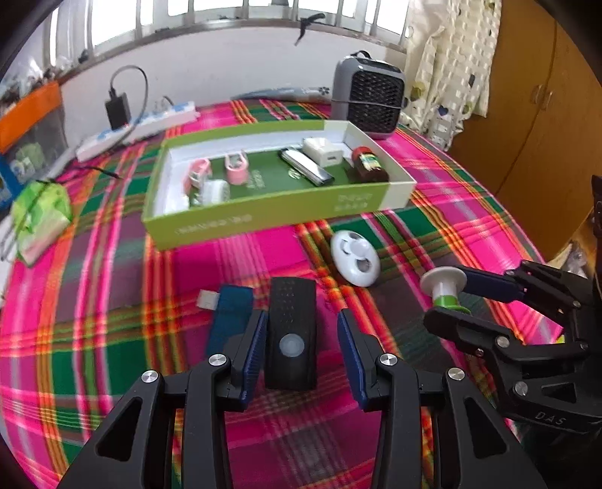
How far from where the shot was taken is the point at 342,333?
0.344 ft

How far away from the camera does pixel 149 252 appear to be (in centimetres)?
16.1

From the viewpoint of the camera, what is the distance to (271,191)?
8.39 inches

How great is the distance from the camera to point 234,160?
0.705 ft

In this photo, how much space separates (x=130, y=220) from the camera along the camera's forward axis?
180mm

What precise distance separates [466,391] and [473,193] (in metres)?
0.34

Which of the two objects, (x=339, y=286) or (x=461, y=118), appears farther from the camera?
(x=461, y=118)

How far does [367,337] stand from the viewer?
0.301 ft

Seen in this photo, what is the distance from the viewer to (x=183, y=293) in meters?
0.14

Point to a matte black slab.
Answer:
(291, 331)

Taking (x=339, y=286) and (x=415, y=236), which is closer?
(x=339, y=286)

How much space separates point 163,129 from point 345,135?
31.0cm

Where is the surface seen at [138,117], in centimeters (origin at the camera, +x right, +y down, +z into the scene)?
(-31.0, -26.7, 30.8)

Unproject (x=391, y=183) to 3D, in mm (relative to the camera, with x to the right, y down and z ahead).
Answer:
(82, -64, 187)

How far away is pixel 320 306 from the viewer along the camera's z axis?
15.0 centimetres

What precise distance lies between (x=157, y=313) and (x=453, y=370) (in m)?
0.17

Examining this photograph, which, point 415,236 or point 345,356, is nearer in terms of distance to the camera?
point 345,356

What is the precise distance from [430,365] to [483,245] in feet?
0.55
